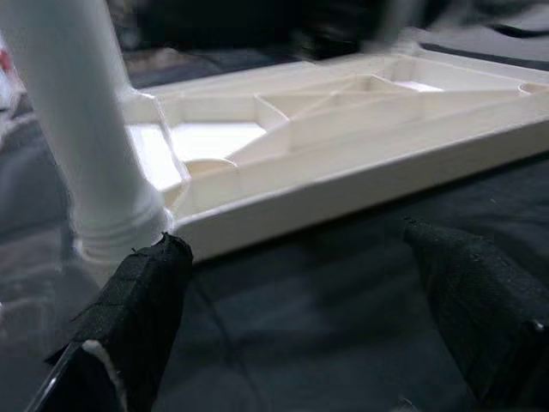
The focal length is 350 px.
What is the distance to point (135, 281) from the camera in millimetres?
72

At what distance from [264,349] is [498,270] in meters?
0.148

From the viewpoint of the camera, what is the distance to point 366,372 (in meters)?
0.174

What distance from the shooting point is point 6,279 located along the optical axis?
10.00 inches

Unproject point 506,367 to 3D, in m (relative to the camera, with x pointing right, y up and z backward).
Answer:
(0.041, -0.029, -0.062)

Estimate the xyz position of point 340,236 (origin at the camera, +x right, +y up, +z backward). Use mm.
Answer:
(48, -22, -259)

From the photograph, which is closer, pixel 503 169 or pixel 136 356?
pixel 136 356

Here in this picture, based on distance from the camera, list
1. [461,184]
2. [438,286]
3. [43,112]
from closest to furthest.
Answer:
[438,286] < [43,112] < [461,184]

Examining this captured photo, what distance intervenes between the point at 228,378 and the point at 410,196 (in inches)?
8.10

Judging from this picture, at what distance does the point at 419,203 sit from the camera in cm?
28.4

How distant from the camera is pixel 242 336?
7.80 inches

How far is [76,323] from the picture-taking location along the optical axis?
0.063 m

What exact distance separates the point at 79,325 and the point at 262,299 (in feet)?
0.534

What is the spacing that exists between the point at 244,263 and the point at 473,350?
18.5 cm

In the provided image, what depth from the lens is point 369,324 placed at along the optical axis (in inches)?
7.76

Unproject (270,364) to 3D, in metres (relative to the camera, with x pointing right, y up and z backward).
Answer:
(-0.003, -0.083, -0.183)

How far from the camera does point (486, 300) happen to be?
0.220 ft

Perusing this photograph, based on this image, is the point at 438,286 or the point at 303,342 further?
the point at 303,342

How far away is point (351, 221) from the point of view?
0.896ft

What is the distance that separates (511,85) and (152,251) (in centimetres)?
48.0

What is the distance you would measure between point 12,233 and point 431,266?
0.346 meters

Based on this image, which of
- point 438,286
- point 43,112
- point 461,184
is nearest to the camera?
point 438,286

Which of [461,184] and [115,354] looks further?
[461,184]
